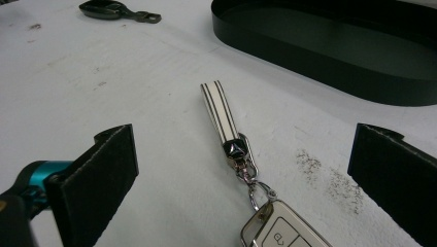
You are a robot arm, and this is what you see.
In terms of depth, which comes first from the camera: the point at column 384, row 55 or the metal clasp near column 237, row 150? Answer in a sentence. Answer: Of the metal clasp near column 237, row 150 and the point at column 384, row 55, the one nearer the lens is the metal clasp near column 237, row 150.
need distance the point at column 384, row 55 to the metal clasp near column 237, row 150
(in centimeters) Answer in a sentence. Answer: The vector from the point at column 384, row 55 to the metal clasp near column 237, row 150 has a length of 21 centimeters.
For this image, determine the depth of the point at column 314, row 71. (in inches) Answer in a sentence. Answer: From the viewpoint of this photo, the point at column 314, row 71 is 9 inches away.
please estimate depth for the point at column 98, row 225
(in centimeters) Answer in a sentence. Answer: Looking through the camera, the point at column 98, row 225 is about 7 centimeters away.
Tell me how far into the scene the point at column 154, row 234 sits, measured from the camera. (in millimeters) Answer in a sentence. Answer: The point at column 154, row 234 appears at a camera distance of 139 millimeters.
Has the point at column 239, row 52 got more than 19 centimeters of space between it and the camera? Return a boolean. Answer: True
